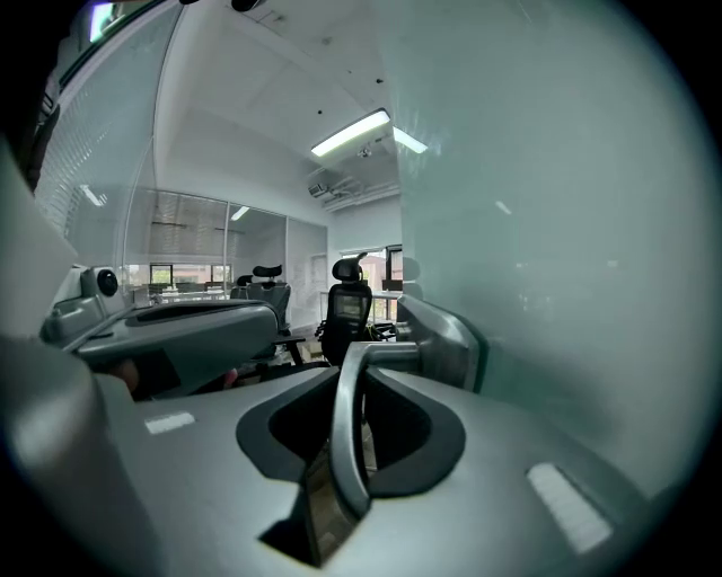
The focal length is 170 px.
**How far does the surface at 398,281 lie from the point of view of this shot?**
Close to 360 centimeters.

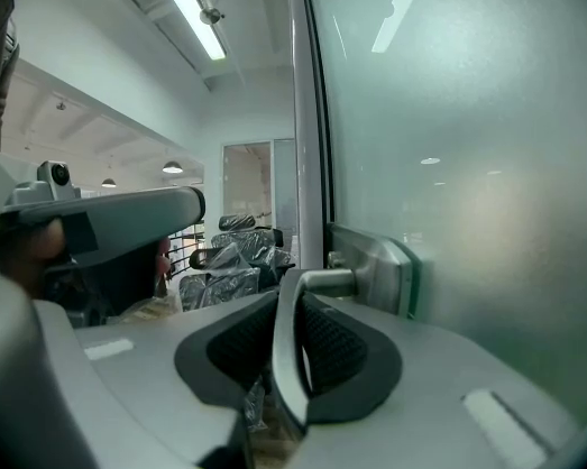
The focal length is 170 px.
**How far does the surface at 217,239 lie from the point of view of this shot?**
Close to 160 centimeters.

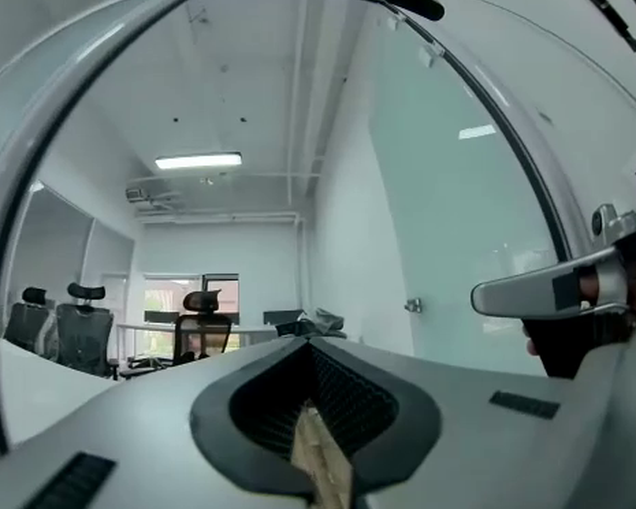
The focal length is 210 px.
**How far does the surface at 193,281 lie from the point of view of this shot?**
Close to 384 centimeters.

